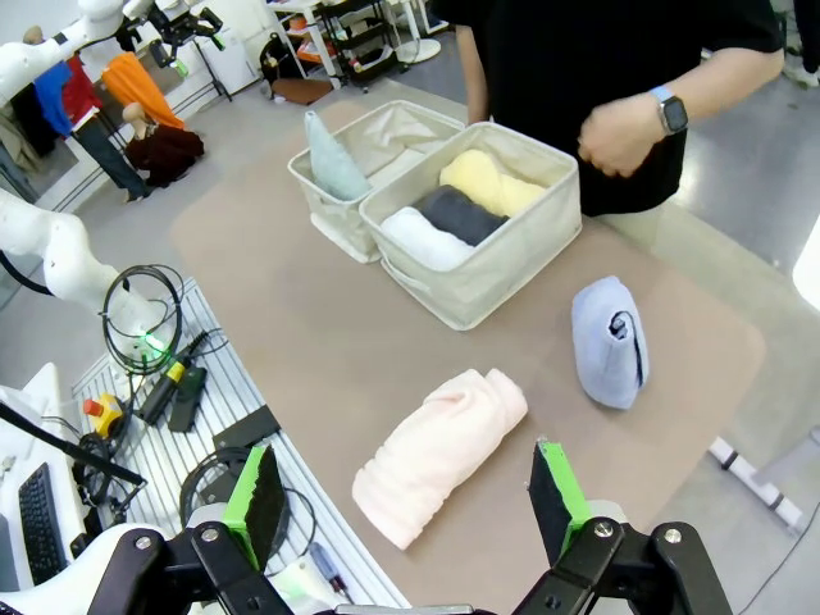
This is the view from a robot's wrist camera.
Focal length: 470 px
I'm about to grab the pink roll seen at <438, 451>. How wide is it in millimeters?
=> 102 millimeters
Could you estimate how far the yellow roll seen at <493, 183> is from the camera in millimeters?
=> 702 millimeters
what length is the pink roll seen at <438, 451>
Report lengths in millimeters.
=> 236 millimeters
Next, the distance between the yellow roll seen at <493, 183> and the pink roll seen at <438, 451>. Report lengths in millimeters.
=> 422 millimeters
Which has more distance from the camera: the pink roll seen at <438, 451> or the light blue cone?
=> The pink roll
